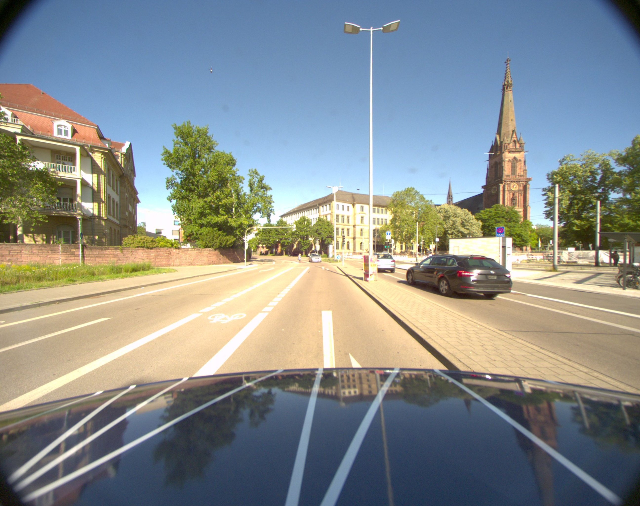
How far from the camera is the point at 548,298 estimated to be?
844cm

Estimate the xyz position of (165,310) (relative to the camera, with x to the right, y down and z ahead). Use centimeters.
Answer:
(-498, 175, 720)

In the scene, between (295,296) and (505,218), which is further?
(505,218)

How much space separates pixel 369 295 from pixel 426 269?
116 inches

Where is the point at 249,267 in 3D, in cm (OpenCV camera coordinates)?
(-912, 153, 2847)

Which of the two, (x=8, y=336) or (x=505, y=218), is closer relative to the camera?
(x=8, y=336)

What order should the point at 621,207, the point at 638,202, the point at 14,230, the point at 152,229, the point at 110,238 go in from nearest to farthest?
the point at 14,230 → the point at 110,238 → the point at 638,202 → the point at 621,207 → the point at 152,229

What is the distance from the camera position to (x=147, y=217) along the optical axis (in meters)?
73.6

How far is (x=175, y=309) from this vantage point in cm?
720

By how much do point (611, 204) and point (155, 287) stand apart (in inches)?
2350

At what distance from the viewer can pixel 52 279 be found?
11646 millimetres

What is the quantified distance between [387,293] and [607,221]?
56155 mm

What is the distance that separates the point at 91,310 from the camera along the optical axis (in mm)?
7358

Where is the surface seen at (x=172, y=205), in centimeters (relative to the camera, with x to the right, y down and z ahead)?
(-2254, -758, 3404)

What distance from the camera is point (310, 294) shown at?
30.1ft

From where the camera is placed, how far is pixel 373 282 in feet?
35.3

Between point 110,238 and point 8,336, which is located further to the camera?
point 110,238

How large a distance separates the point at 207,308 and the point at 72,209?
35152 millimetres

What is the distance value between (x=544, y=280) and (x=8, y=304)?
25.6m

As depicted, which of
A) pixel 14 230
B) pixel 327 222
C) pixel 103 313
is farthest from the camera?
pixel 327 222

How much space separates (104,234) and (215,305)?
34.2 metres

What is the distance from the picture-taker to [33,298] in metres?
8.64

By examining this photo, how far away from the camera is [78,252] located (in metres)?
20.0
